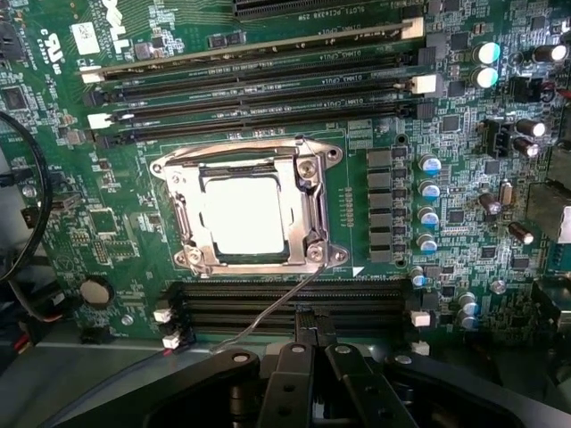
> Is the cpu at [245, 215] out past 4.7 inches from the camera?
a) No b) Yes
b
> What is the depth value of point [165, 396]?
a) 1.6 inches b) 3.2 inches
b
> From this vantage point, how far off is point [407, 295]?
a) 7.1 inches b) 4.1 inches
a
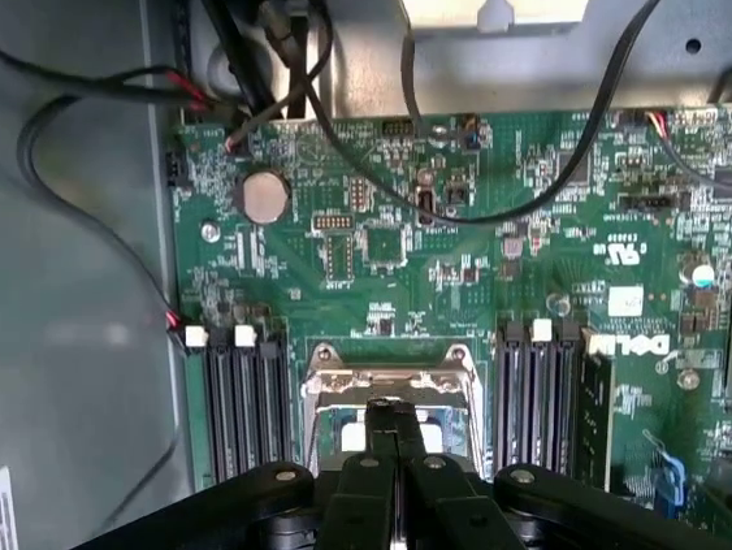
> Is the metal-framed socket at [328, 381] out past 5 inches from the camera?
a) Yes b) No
a
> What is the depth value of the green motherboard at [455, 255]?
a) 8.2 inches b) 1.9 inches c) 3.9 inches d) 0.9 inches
a
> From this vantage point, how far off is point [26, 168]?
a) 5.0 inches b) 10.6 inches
a
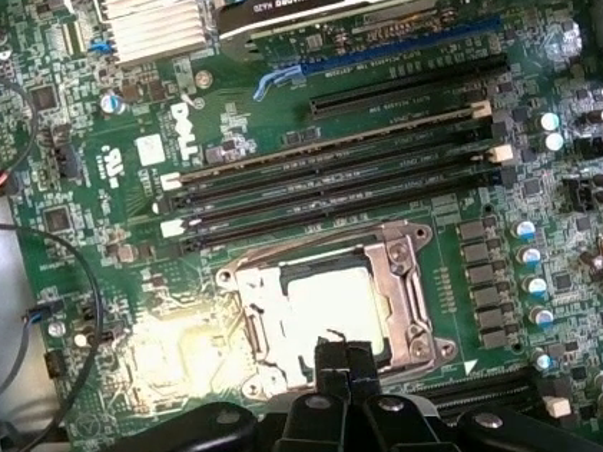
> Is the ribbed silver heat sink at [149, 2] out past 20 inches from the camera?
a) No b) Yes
a
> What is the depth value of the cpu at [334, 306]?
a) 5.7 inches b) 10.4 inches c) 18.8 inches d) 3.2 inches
b
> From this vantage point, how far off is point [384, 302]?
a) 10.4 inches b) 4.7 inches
a
